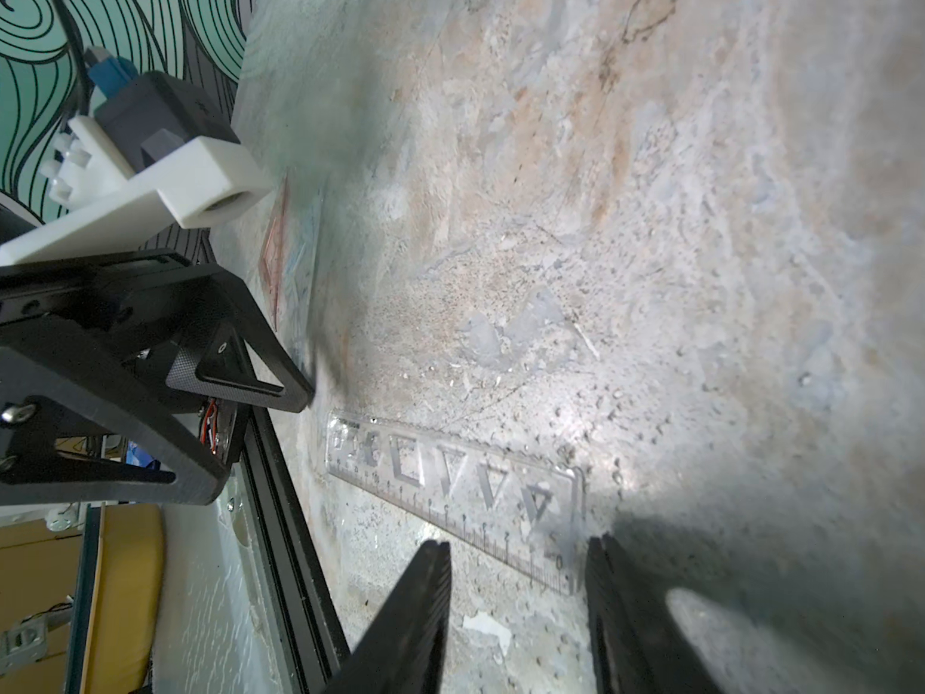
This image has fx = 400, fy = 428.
range to the ruler from gripper tips (centimetres)	2.3
